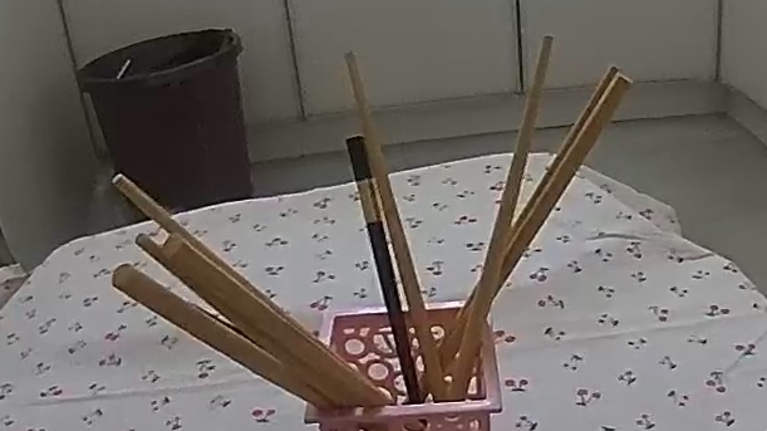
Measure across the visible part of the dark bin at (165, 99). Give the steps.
Physical size ≈ 21.8 cm
Edges: (103, 133), (242, 112)
Size in the image = √((242 - 103)² + (133 - 112)²) = 141 px
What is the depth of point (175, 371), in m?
0.507
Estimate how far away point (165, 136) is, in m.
1.104
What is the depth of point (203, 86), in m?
1.089
